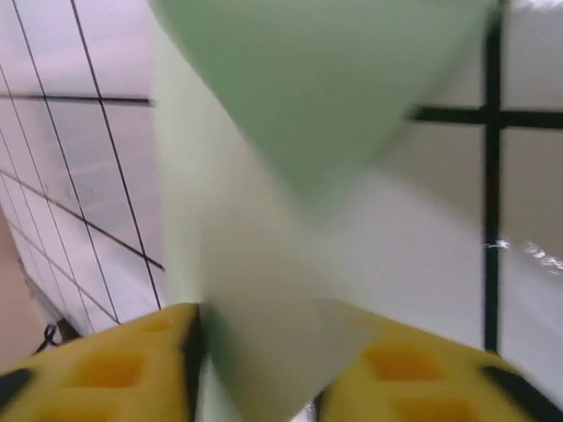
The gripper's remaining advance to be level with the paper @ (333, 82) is 3.5 centimeters.
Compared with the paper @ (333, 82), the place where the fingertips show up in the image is lower.
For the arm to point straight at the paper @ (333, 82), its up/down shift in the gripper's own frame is 4.3 centimeters up.
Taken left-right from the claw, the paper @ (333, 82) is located 1.9 centimeters right.
